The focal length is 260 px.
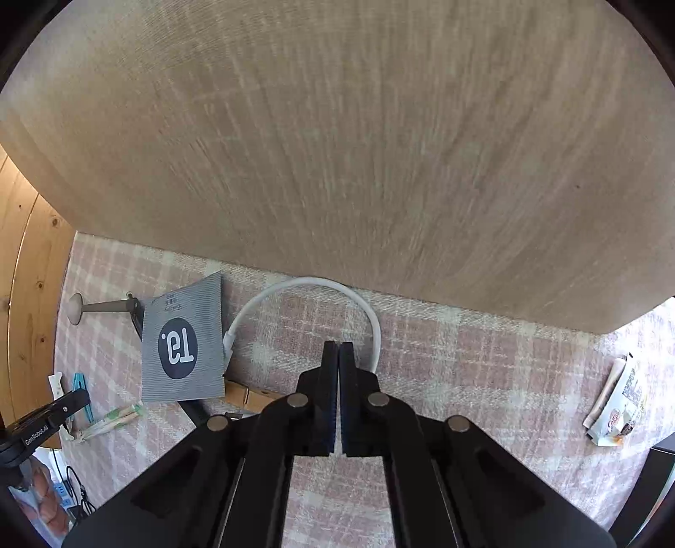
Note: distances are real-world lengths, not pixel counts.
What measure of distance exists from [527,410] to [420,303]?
0.10m

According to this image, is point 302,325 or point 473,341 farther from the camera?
point 302,325

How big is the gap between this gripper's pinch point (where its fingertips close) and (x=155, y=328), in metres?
0.14

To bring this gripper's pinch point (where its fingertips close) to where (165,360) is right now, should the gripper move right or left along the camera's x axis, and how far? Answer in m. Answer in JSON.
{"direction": "left", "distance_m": 0.126}

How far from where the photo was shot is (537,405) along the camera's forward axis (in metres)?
0.11

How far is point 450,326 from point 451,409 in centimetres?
4.9

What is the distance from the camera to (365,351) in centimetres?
14.6

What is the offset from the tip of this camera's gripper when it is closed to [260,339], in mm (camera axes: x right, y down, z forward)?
(-51, 1, 29)

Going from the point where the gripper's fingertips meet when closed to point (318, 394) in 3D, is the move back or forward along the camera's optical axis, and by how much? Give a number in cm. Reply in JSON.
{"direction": "back", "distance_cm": 4.5}

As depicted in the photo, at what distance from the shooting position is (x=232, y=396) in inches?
5.46

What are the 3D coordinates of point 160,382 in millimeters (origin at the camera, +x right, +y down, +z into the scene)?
(-128, 74, 145)

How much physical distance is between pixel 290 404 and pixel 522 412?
0.14 meters

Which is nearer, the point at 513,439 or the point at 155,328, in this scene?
the point at 513,439

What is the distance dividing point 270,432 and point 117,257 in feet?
0.88

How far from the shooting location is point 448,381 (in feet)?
0.42

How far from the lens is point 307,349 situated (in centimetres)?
15.2

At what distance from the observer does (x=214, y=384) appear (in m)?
0.14

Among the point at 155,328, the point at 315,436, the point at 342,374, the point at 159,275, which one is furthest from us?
the point at 159,275

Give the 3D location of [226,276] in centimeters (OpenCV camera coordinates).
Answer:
(-7.8, -0.3, 17.0)

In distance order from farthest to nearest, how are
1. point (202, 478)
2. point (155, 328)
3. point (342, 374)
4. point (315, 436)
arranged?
point (155, 328) → point (342, 374) → point (315, 436) → point (202, 478)

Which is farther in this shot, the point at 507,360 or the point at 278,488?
the point at 507,360

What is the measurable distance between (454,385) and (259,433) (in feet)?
0.36

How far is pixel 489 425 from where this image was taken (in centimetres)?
11.5

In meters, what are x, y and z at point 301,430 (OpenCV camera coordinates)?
(-0.011, 0.047, 0.071)

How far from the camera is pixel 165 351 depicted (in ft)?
0.50

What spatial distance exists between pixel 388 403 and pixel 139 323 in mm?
202

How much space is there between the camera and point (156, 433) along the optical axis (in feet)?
0.48
